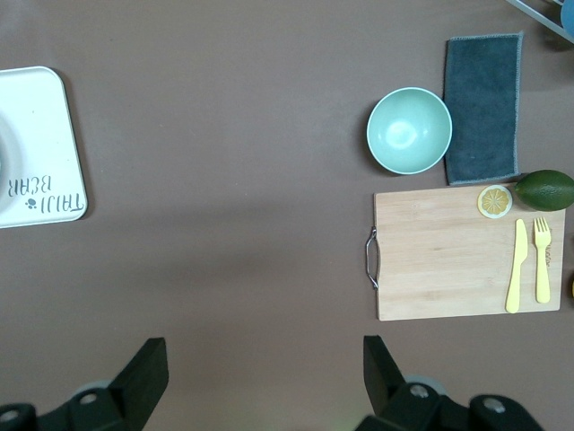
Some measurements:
> If this image were projected onto a see-through screen, is the lemon slice at pixel x=495, y=199 on the right or left for viewers on the projector's side?
right
> Suppose the lemon slice at pixel x=495, y=199 gets bumped rightward in the photo. Does that move it toward the centre?
no
> With pixel x increasing to the right, is the wooden cutting board at pixel x=445, y=255's x-coordinate minus the image centre's x negative or positive?
positive
